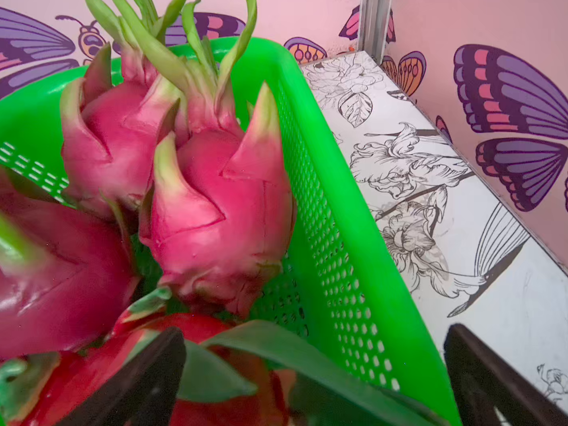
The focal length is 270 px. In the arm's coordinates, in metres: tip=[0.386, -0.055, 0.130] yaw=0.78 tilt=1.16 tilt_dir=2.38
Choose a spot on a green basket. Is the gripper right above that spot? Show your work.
Green basket: at (339, 298)
Going straight down, the gripper lands at: (326, 386)
Error right in the picture ≈ 0.012 m
Error up in the picture ≈ 0.039 m
Picture right, in the arm's axes = (cos(yaw), sin(yaw)) = (cos(0.78), sin(0.78)) = (0.711, 0.703)
Picture up, in the arm's axes = (-sin(yaw), cos(yaw)) = (-0.703, 0.711)
Move = error right · picture right + error up · picture up = 0.012 · (0.711, 0.703) + 0.039 · (-0.703, 0.711) = (-0.019, 0.036) m
Target = tip + move = (0.386, -0.055) + (-0.019, 0.036) = (0.367, -0.019) m
Distance to move = √((-0.019)² + 0.036²) = 0.041 m
Lined up (within 0.02 m)? 0.041 ≥ 0.02, so no
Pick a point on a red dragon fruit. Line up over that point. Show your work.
Red dragon fruit: at (216, 228)
Going straight down, the gripper lands at: (326, 386)
Error right in the picture ≈ -0.061 m
Error up in the picture ≈ 0.065 m
Picture right, in the arm's axes = (cos(yaw), sin(yaw)) = (cos(0.78), sin(0.78)) = (0.711, 0.703)
Picture up, in the arm's axes = (-sin(yaw), cos(yaw)) = (-0.703, 0.711)
Move = error right · picture right + error up · picture up = -0.061 · (0.711, 0.703) + 0.065 · (-0.703, 0.711) = (-0.089, 0.003) m
Target = tip + move = (0.386, -0.055) + (-0.089, 0.003) = (0.297, -0.052) m
Distance to move = √((-0.089)² + 0.003²) = 0.089 m
Lined up before the move (within 0.02 m)? 0.089 ≥ 0.02, so no
